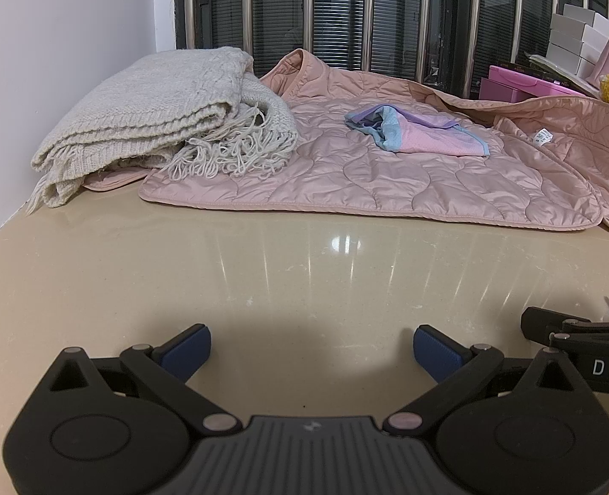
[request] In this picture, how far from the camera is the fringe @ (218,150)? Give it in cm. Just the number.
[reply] 30.1
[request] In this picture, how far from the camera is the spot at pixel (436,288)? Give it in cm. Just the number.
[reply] 18.6
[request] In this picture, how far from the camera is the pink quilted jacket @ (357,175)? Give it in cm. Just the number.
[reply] 29.6
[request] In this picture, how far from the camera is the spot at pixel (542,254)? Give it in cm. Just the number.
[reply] 21.2
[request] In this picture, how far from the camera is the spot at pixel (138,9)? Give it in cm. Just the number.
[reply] 50.8
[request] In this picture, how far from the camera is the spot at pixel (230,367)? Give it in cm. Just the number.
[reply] 14.4
